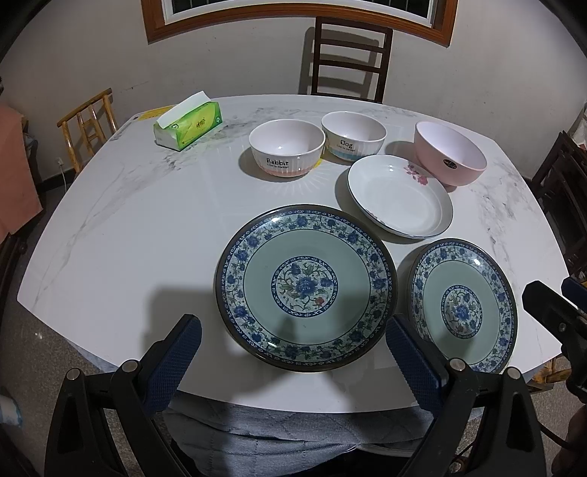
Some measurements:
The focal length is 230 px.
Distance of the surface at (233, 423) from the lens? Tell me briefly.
About 192 millimetres.
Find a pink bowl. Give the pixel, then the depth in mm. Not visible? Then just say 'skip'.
(448, 151), 376 millimetres
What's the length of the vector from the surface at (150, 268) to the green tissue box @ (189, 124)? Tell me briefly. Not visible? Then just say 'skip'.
304 millimetres or so.
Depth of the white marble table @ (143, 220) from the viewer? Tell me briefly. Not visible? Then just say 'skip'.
About 313 millimetres from the camera.
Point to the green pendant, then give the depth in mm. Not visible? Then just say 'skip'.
skip
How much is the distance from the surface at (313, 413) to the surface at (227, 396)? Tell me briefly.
Around 96 millimetres.
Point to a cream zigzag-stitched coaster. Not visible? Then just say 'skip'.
skip
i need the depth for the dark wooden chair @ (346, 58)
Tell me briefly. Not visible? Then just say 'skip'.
873 millimetres from the camera.
